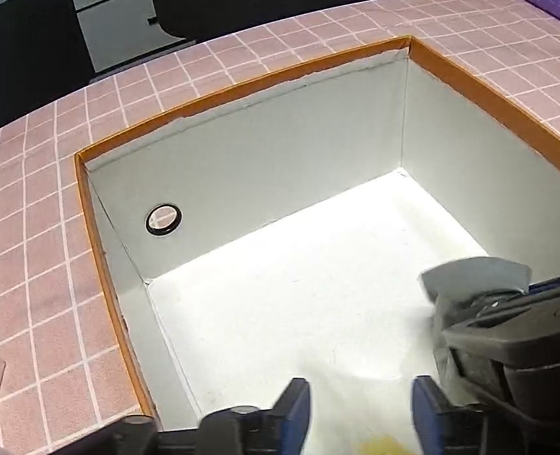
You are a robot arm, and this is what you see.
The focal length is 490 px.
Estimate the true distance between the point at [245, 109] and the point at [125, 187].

3.3 inches

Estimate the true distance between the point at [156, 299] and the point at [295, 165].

5.1 inches

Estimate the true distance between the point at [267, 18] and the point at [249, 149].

17.1 inches

